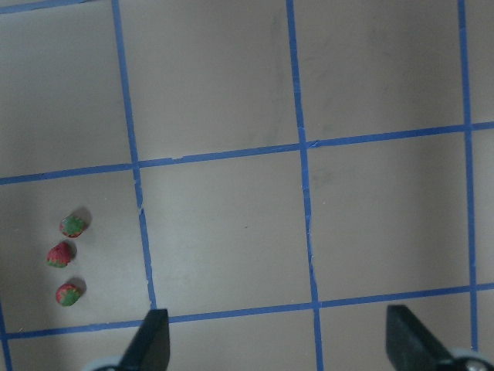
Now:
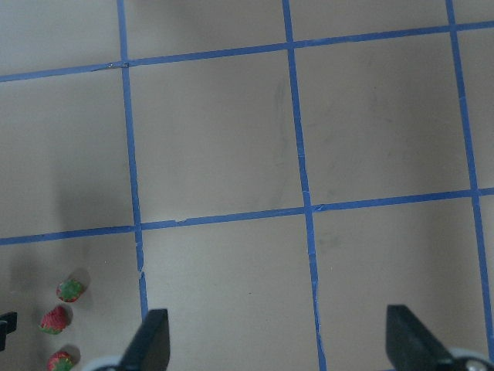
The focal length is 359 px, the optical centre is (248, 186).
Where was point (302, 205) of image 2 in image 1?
[297, 141]
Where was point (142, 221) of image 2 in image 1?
[139, 159]
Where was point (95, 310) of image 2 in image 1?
[98, 244]
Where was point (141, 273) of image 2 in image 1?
[141, 209]
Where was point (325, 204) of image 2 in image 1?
[319, 140]
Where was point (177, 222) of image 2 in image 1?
[173, 159]
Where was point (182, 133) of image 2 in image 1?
[176, 69]
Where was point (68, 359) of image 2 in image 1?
[75, 289]
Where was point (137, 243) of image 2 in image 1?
[135, 181]
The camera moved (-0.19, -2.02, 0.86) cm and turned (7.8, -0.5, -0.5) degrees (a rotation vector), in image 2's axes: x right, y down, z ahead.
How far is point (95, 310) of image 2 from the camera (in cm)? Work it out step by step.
Same point in image 1: (98, 244)
Lens distortion: small
Without the rotation = (98, 244) rotated by (-7.8, 0.5, 0.5) degrees = (96, 294)
Shift in y = 294 - 310 = -16 px
Pixels from centre = 294 - 186 = 108 px
Depth = (focal length × move down - pixels from centre × move ahead) / shift = (359 × (-2.02) - 108 × 0.86) / (-16) = (-725.18 - 92.88) / (-16) = -818.06 / (-16) = 51.1 cm
